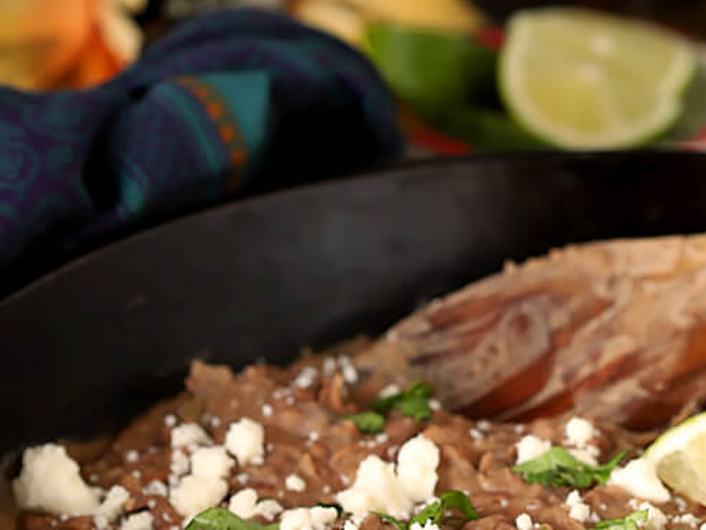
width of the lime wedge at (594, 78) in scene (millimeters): 52
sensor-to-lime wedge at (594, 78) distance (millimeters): 873
